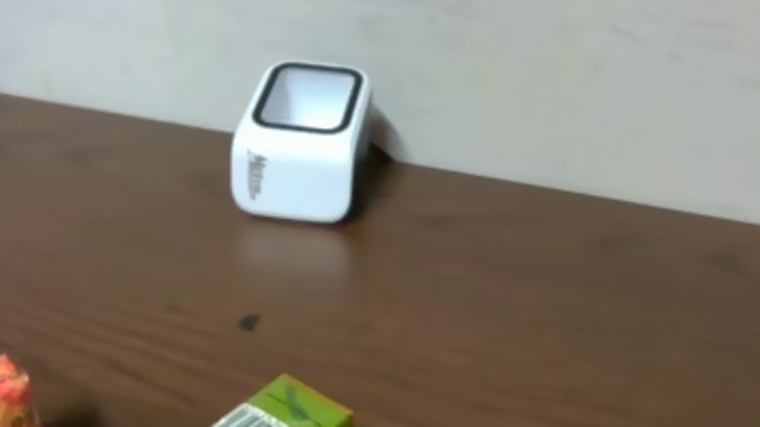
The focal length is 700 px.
Range to the white scanner? Give it in cm.
48.6 centimetres
Am I right that the white scanner is wider than 6.3 centimetres?
yep
